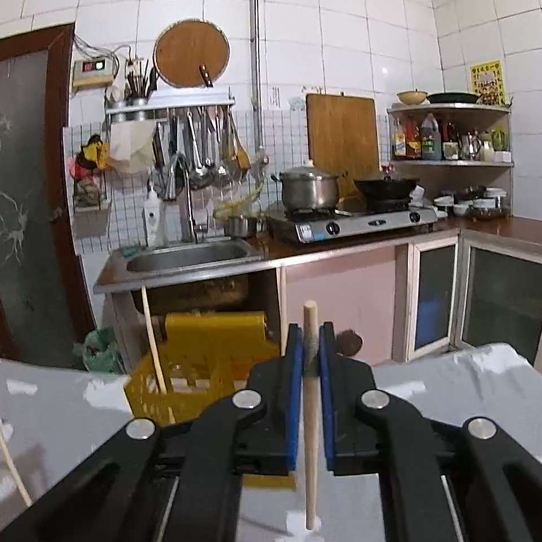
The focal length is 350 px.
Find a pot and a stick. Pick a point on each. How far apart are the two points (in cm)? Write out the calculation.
Pot: at (308, 188), depth ≈ 136.4 cm
Stick: at (155, 358), depth ≈ 31.6 cm
Gap in the image plane ≈ 36.6 cm
Depth gap = 136.4 − 31.6 = 104.8 cm
Straight-line distance = √(gap in the image plane² + depth gap²) = √(36.6² + 104.8²) = 111.0 cm
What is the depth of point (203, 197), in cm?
152.1
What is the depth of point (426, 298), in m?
1.508
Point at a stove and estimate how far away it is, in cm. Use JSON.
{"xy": [314, 226], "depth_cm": 127.7}
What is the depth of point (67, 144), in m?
1.240
